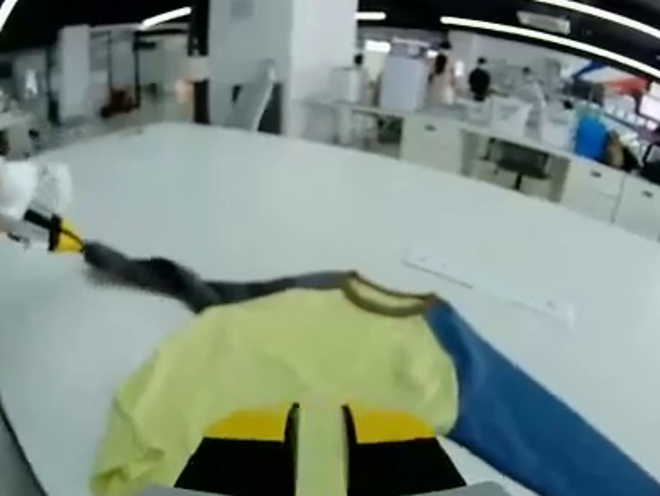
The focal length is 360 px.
Euclidean distance the surface at x=461, y=39 to the surface at x=197, y=43: 6.05 meters
viewer distance to the yellow garment at x=285, y=366: 0.37 meters
closer: the white table at x=276, y=203 or the surface at x=197, y=43: the white table at x=276, y=203
the surface at x=349, y=51 distance to camera: 3.21 meters
the surface at x=24, y=373 to the surface at x=117, y=203 straight line: 0.53 meters
far object the surface at x=24, y=373 vs the surface at x=65, y=153: the surface at x=65, y=153
depth reading for the surface at x=66, y=78: 4.73 meters
dist the white table at x=276, y=203 to the yellow garment at x=285, y=366: 0.47 meters
